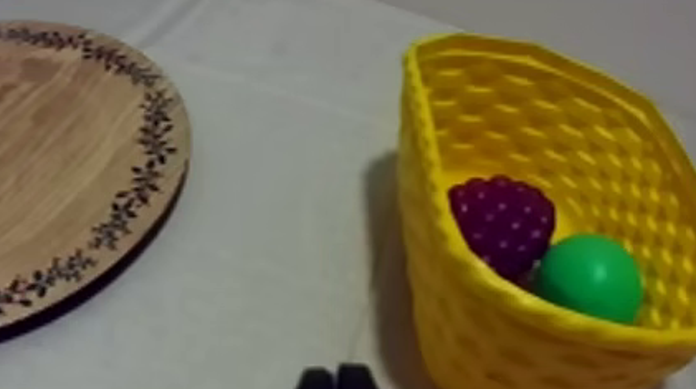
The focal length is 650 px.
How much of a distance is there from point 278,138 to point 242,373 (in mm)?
187

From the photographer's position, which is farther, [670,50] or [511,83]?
[670,50]

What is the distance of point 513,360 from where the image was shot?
0.854ft

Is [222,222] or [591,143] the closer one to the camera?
[222,222]

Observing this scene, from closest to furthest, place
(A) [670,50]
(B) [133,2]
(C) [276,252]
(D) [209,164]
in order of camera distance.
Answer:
(C) [276,252]
(D) [209,164]
(B) [133,2]
(A) [670,50]

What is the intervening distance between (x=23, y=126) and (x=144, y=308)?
0.565 feet

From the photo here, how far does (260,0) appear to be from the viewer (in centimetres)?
58.6

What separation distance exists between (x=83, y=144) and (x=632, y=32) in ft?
1.74

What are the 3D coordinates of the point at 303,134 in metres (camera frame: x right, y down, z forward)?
(-0.031, -0.042, 0.449)

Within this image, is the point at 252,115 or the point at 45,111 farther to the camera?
the point at 252,115

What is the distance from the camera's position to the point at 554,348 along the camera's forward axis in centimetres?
24.4

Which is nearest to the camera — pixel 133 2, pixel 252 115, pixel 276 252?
pixel 276 252

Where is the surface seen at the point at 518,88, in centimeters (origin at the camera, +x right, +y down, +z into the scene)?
(11.2, -7.1, 41.1)

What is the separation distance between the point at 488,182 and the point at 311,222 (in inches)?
4.30

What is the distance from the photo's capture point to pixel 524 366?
0.26m

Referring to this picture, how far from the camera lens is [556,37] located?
62.8 cm

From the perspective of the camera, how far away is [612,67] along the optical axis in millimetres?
632

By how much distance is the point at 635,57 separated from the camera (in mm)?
620

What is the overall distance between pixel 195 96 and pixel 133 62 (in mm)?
56

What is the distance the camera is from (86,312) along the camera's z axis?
305mm

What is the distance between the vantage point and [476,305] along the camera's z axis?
25.0 centimetres

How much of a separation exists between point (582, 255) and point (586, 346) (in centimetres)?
11.2

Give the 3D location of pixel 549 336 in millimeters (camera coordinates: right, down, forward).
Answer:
(79, 55, 240)
